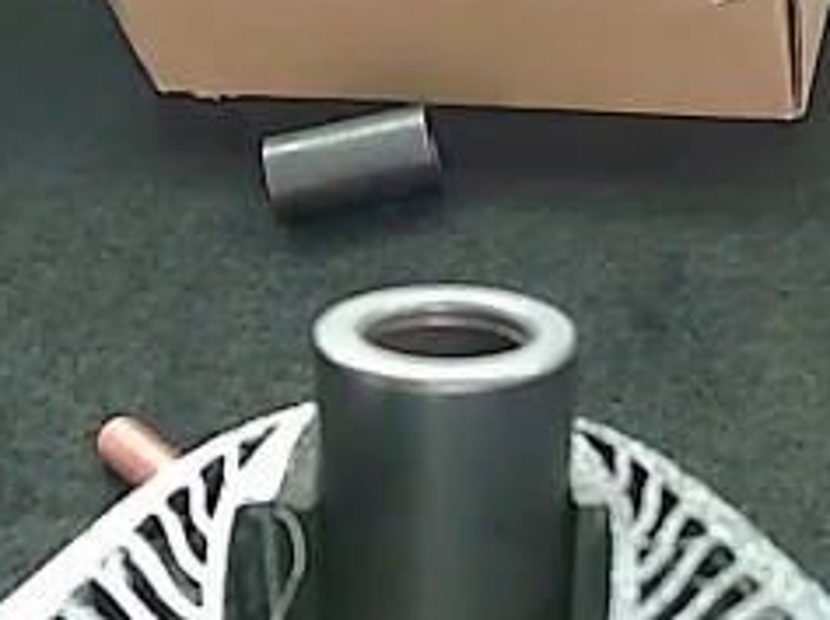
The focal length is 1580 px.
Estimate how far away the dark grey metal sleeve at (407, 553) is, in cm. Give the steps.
Actual size ≈ 1.9 cm
Edge pixels: (316, 553), (572, 553)
Size in pixels = 572 - 316 = 256 px
Depth = focal length × actual size / size in pixels = 1580 × 1.9 / 256 = 11.7 cm
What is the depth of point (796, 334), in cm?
28.4
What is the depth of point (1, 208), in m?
0.357
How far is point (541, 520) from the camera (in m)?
0.118
